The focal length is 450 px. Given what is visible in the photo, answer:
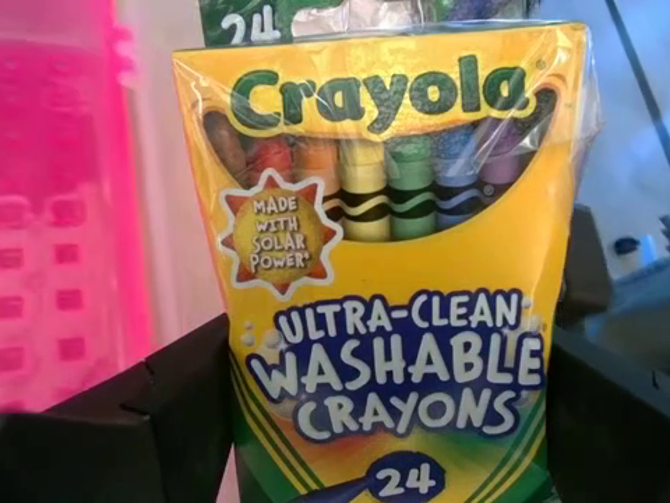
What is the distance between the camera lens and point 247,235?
3.13 inches

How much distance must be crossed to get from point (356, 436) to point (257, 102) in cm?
6.2

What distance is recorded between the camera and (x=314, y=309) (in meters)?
0.08

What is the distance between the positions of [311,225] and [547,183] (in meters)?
0.04

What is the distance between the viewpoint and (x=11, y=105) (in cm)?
17.8

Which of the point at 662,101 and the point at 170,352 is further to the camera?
the point at 662,101

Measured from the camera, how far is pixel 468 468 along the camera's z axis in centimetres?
8.1

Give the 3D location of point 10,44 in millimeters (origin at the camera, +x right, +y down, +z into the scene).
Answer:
(-135, -86, 189)

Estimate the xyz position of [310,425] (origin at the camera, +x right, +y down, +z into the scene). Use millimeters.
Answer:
(-5, 32, 84)

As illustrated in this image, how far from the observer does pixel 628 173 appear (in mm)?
1650

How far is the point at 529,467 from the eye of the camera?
2.77 inches

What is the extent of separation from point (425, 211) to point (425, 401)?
34mm

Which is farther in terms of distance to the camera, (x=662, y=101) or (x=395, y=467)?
(x=662, y=101)

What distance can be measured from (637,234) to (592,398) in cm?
176.6

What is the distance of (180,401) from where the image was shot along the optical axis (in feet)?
0.21

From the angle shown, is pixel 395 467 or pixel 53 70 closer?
pixel 395 467

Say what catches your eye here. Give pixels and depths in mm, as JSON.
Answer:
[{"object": "yellow-green crayon box", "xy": [390, 266], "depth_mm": 78}]

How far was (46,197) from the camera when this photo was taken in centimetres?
16.8
